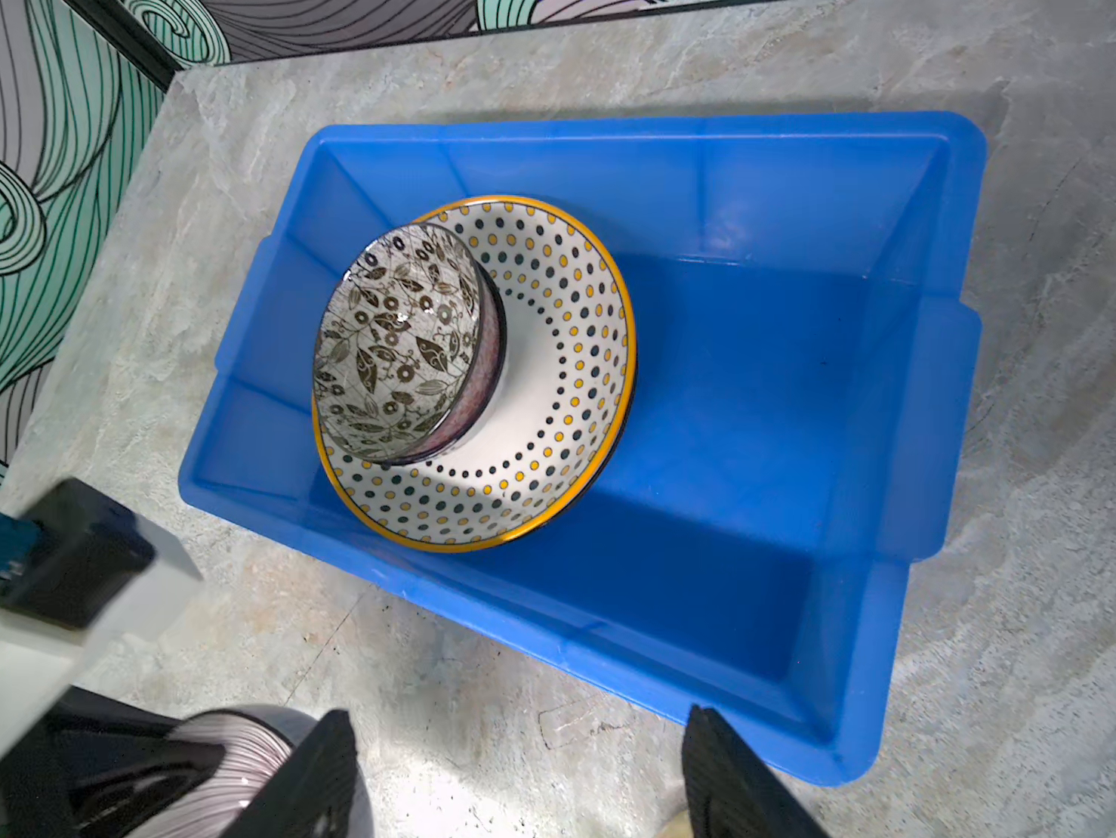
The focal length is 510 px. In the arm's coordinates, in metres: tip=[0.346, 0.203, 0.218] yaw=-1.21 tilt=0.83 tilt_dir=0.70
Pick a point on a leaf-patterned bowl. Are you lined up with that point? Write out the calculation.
Leaf-patterned bowl: pixel (398, 346)
Going straight down, the gripper lands at: (612, 675)
Error right in the image ≈ -0.126 m
Error up in the image ≈ 0.168 m
Image right, in the arm's axes = (cos(yaw), sin(yaw)) = (cos(-1.21), sin(-1.21)) = (0.353, -0.936)
Image up, in the arm's axes = (-sin(yaw), cos(yaw)) = (0.936, 0.353)
Move = error right * image right + error up * image up = -0.126 * (0.353, -0.936) + 0.168 * (0.936, 0.353) = (0.113, 0.177) m
Target = tip + move = (0.346, 0.203) + (0.113, 0.177) = (0.459, 0.380) m
Distance to move = sqrt(0.113^2 + 0.177^2) = 0.210 m
Lined up (within 0.02 m)? 0.210 >= 0.02, so no
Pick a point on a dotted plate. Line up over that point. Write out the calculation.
Dotted plate: pixel (554, 439)
Going straight down, the gripper lands at: (612, 675)
Error right in the image ≈ -0.037 m
Error up in the image ≈ 0.112 m
Image right, in the arm's axes = (cos(yaw), sin(yaw)) = (cos(-1.21), sin(-1.21)) = (0.353, -0.936)
Image up, in the arm's axes = (-sin(yaw), cos(yaw)) = (0.936, 0.353)
Move = error right * image right + error up * image up = -0.037 * (0.353, -0.936) + 0.112 * (0.936, 0.353) = (0.092, 0.074) m
Target = tip + move = (0.346, 0.203) + (0.092, 0.074) = (0.438, 0.277) m
Distance to move = sqrt(0.092^2 + 0.074^2) = 0.118 m
Lined up before moving (within 0.02 m)? 0.118 >= 0.02, so no
